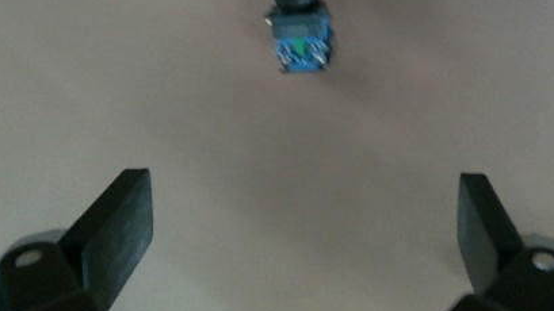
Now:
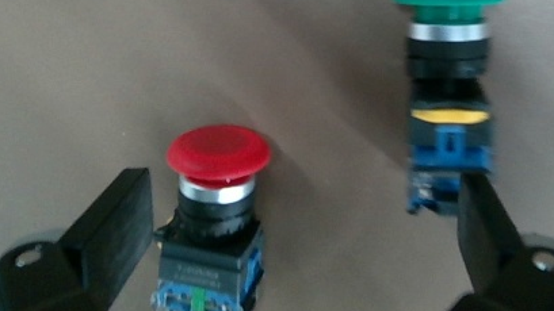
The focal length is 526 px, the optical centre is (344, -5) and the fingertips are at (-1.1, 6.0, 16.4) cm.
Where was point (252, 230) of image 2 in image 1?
[319, 4]
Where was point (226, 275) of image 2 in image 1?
[310, 25]
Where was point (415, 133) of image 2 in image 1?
out of view
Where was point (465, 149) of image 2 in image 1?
out of view
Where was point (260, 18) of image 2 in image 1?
out of view
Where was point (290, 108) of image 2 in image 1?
out of view
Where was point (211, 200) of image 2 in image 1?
out of view
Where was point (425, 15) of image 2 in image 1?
out of view
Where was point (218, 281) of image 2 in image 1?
[307, 30]
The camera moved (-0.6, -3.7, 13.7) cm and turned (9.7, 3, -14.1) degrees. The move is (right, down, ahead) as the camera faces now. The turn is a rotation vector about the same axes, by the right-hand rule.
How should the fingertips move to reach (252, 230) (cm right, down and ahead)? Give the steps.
Match in image 1: (319, 4)
Lens distortion: small
With the camera's turn undone = (319, 4) rotated by (-9.7, -3, 14.1) degrees = (278, 84)
Shift in y = 84 − 230 = -146 px
Pixels from centre = 84 − (-5) = 89 px
Depth = (focal length × move down − pixels from centre × move ahead) / shift = (526 × (-3.7) − 89 × 13.7) / (-146) = (-1946.2 − 1219.3) / (-146) = -3165.5 / (-146) = 21.7 cm
Right of the camera = (x − centre x) × depth / focal length = (252 − 344) × 21.7 / 526 = -3.8 cm
Down from the camera = (y − centre y) × depth / focal length = (230 − (-5)) × 21.7 / 526 = 9.7 cm
From the fingertips = (right, down, depth) − fingertips = (-3.8, 9.7, 21.7) − (-1.1, 6.0, 16.4) = (-2.7, 3.7, 5.3) cm
Is that point where the fingertips would close? no
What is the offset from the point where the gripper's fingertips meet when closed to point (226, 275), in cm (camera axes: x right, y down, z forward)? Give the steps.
Match in image 1: (310, 25)
Lens distortion: small
With the camera's turn undone = (310, 25) rotated by (-9.7, -3, 14.1) degrees = (264, 103)
Shift in y = 103 − 275 = -172 px
Pixels from centre = 103 − (-5) = 108 px
Depth = (focal length × move down − pixels from centre × move ahead) / shift = (526 × (-3.7) − 108 × 13.7) / (-172) = (-1946.2 − 1479.6) / (-172) = -3425.8 / (-172) = 19.9 cm
Right of the camera = (x − centre x) × depth / focal length = (226 − 344) × 19.9 / 526 = -4.5 cm
Down from the camera = (y − centre y) × depth / focal length = (275 − (-5)) × 19.9 / 526 = 10.6 cm
From the fingertips = (right, down, depth) − fingertips = (-4.5, 10.6, 19.9) − (-1.1, 6.0, 16.4) = (-3.4, 4.6, 3.5) cm
Is that point where the fingertips would close? no
